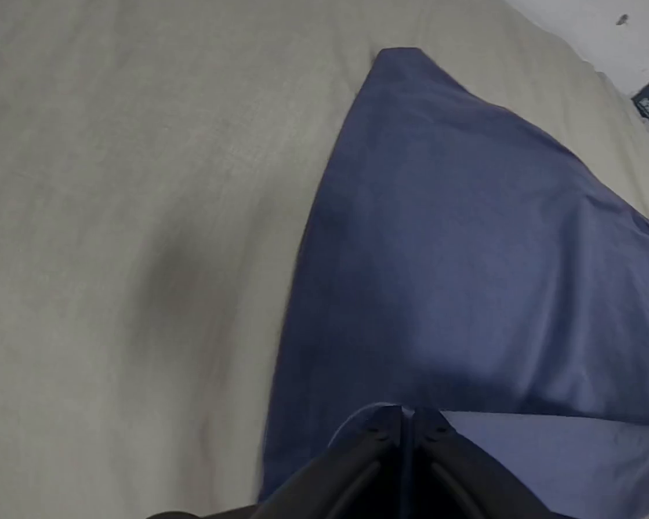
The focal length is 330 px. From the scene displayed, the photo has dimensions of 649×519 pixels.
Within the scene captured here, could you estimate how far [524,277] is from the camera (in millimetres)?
205

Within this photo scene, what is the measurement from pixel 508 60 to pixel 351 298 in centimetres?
41.3

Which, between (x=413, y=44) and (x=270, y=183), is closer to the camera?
(x=270, y=183)

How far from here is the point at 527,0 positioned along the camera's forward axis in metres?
0.56

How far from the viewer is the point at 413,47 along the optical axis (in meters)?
0.28

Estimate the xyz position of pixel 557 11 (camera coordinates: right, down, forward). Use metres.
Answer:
(0.548, -0.677, 0.546)

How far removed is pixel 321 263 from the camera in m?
0.17

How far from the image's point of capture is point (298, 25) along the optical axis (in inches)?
9.89

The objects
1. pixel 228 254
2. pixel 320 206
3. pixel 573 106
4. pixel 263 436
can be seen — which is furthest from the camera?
pixel 573 106

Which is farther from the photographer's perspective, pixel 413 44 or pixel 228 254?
pixel 413 44

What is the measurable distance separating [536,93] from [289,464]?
1.545 ft

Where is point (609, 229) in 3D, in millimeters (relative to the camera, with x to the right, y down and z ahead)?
(301, -37, 258)

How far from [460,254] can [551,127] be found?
0.851 feet

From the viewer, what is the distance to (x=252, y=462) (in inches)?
5.23

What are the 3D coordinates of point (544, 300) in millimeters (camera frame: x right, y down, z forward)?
(160, 30, 202)

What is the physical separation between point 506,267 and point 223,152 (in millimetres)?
201

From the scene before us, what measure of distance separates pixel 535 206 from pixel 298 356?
0.23 m

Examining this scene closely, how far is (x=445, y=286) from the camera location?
187 millimetres

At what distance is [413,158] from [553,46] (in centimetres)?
62.2

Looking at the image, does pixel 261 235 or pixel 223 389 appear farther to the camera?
pixel 261 235

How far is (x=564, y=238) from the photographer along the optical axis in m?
0.23

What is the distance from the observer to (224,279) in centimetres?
16.2

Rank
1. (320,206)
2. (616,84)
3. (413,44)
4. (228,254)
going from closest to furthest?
(228,254) < (320,206) < (413,44) < (616,84)
